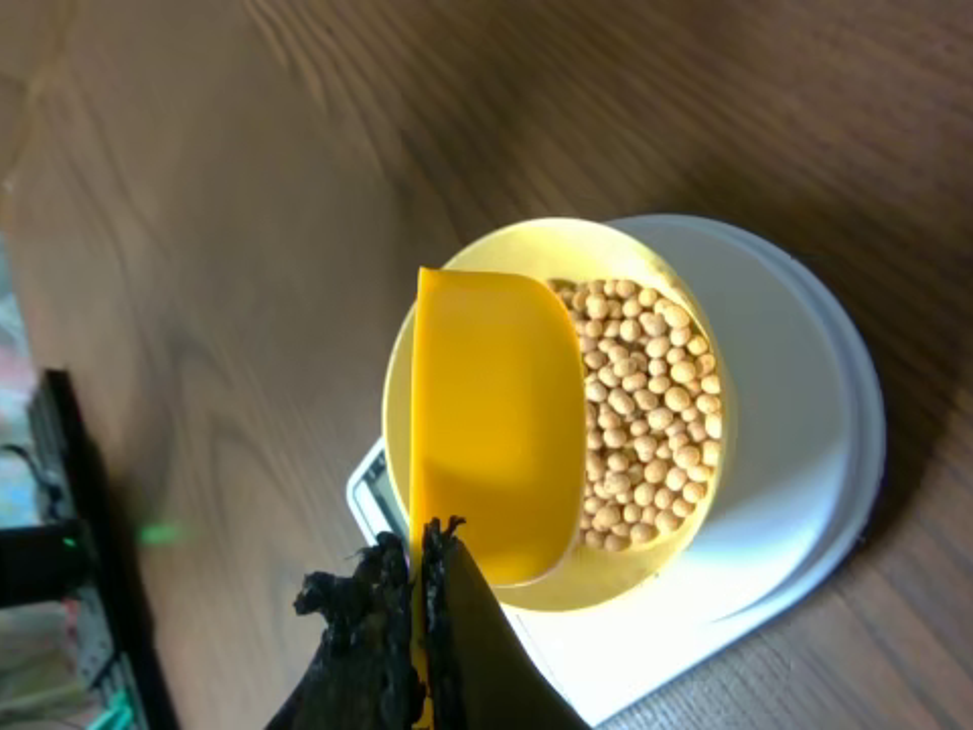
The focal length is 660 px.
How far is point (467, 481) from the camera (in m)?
0.11
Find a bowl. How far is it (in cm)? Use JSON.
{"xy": [548, 250], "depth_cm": 21.4}
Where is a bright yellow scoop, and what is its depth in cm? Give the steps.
Position in the image: (497, 406)
Endpoints: (411, 426), (581, 429)
Apparent size = sqrt((581 - 411)^2 + (429 - 426)^2) = 170 px
Physical size: about 3.1 cm
Depth = focal length * physical size / apparent size = 660 * 3.1 / 170 = 12.0 cm
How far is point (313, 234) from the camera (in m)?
0.41
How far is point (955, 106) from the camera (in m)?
0.20
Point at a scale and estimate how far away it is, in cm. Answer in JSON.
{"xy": [799, 487], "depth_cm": 18.7}
